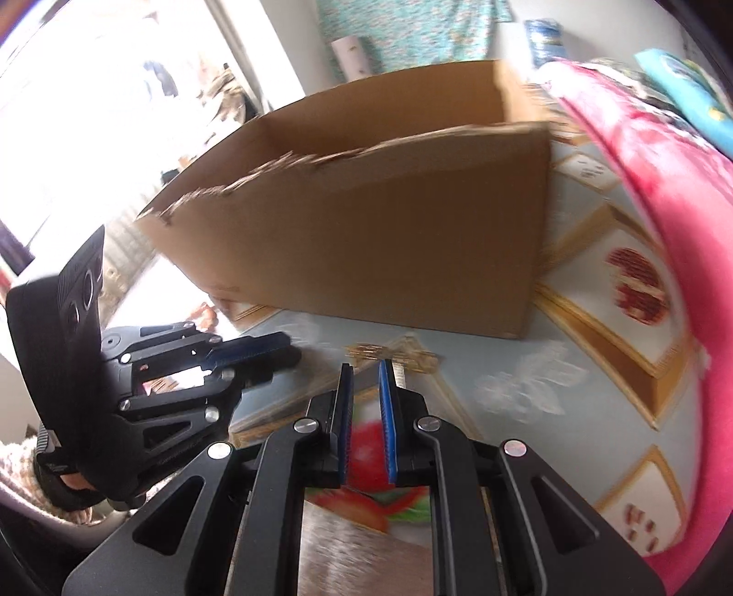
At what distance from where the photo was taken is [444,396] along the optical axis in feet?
0.451

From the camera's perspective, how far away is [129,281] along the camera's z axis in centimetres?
174.7

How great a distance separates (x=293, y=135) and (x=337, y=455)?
0.342 meters

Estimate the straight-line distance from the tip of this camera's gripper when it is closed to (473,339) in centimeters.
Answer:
6.8

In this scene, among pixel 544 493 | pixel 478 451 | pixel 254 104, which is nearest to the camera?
pixel 544 493

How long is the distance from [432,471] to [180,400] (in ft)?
0.358

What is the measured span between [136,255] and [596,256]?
2.666 m

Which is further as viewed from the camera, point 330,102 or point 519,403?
point 330,102

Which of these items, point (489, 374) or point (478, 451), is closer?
point (478, 451)

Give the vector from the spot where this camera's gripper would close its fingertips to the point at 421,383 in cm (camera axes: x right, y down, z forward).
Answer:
(3.1, 0.7, 1.7)

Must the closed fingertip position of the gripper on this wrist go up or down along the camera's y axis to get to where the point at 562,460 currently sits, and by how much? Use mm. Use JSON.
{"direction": "down", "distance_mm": 38}

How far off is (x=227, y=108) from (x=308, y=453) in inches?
86.70

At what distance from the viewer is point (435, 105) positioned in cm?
21.4

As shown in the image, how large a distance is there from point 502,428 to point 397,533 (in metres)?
0.072

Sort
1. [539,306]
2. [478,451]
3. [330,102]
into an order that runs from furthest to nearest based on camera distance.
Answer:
[330,102] > [539,306] > [478,451]

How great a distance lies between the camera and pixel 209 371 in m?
0.137

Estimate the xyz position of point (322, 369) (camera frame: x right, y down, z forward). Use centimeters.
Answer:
(-2.6, 4.2, 17.6)

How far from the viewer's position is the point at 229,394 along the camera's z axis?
121 millimetres

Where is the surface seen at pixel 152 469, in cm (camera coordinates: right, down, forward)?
(-8.6, 6.8, 7.6)

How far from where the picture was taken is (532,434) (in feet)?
0.354

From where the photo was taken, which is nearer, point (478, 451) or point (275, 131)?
point (478, 451)

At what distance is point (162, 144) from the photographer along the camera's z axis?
1708 millimetres

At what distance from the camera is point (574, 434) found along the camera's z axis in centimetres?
9.8

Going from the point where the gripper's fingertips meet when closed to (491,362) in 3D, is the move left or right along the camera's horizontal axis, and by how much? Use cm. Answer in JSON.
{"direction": "right", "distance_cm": 6.8}

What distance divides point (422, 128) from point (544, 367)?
24.3 cm

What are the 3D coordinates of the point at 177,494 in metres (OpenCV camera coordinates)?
(-0.047, 0.048, 0.047)

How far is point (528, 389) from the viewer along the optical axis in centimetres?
12.2
